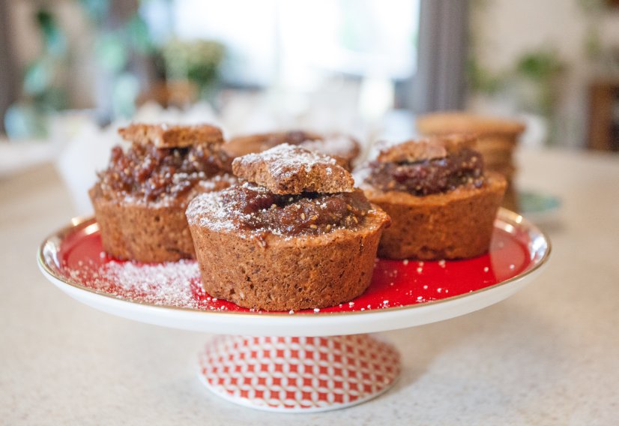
- camera range to the muffin-shaped pie at (x=287, y=232): 35 cm
- camera range to the cake stand: 37 cm
- camera range to the red and white patterned pedestal: 39 cm
- camera range to the surface at (x=387, y=183): 42 cm
- camera range to the surface at (x=121, y=157): 43 cm
